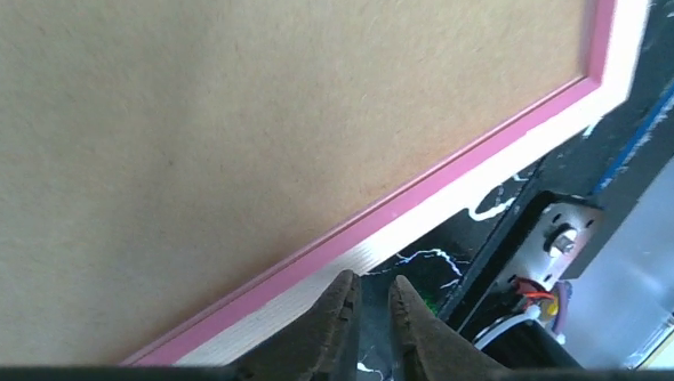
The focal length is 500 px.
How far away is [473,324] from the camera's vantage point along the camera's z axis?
0.262m

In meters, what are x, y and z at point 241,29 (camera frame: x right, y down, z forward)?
(-0.019, -0.033, 0.106)

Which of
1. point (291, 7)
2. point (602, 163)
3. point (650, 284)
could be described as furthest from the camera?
point (650, 284)

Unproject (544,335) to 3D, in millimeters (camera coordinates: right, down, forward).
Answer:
(112, 79, 253)

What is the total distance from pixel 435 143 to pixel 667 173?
0.219 meters

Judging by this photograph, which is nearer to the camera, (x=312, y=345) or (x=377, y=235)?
(x=312, y=345)

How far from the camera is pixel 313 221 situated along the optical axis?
0.512ft

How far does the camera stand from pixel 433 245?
206 millimetres

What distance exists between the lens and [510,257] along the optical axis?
25.9cm

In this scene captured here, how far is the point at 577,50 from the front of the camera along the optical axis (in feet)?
0.576

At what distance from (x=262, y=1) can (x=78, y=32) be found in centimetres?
3.4

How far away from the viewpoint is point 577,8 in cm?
16.2

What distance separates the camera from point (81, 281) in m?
0.128

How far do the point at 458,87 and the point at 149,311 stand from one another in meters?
0.115

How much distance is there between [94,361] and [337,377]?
0.098 metres

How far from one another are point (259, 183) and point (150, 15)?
0.167 feet

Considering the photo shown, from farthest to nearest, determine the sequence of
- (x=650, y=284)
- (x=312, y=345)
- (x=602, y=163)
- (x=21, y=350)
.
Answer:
(x=650, y=284) > (x=602, y=163) > (x=21, y=350) > (x=312, y=345)

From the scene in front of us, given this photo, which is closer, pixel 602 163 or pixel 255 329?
pixel 255 329

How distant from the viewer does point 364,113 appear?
0.458ft

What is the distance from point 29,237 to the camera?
0.372 feet

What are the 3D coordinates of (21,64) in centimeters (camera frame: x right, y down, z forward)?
(-5.5, -2.2, 9.3)

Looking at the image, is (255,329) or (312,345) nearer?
(312,345)
